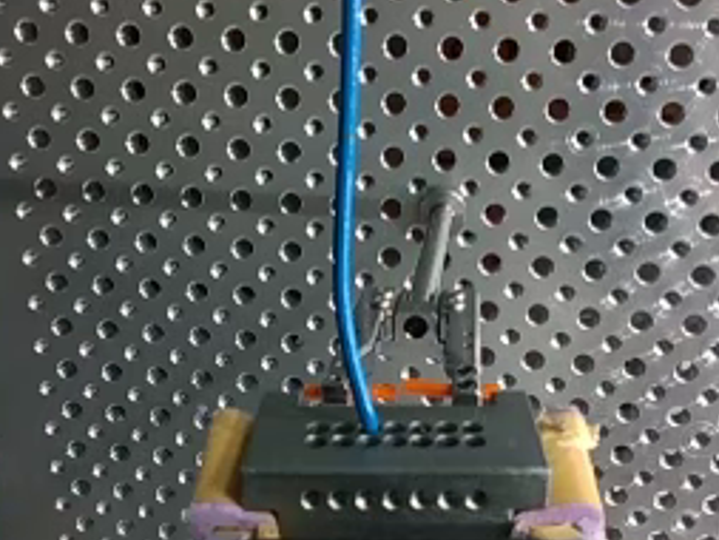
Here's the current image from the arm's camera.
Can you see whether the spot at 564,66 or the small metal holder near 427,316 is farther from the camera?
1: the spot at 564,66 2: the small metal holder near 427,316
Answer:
1
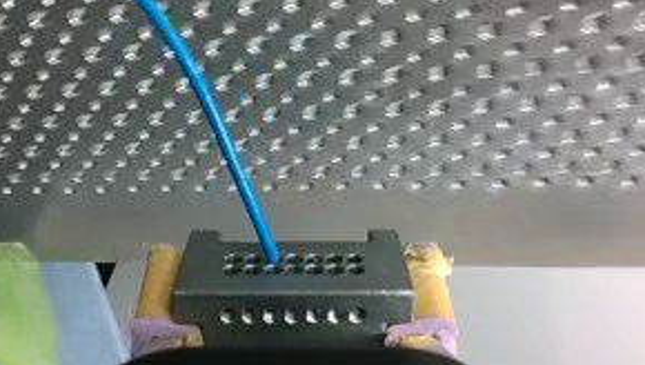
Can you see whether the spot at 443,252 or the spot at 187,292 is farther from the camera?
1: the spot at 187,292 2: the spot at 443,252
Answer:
2
